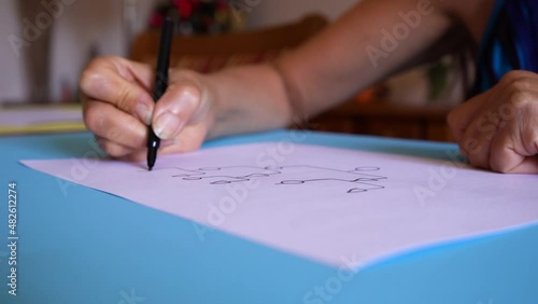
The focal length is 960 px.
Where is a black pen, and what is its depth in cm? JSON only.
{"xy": [160, 85], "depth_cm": 77.8}
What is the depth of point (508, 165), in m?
0.682
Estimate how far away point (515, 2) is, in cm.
83.2
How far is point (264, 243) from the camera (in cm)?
50.9
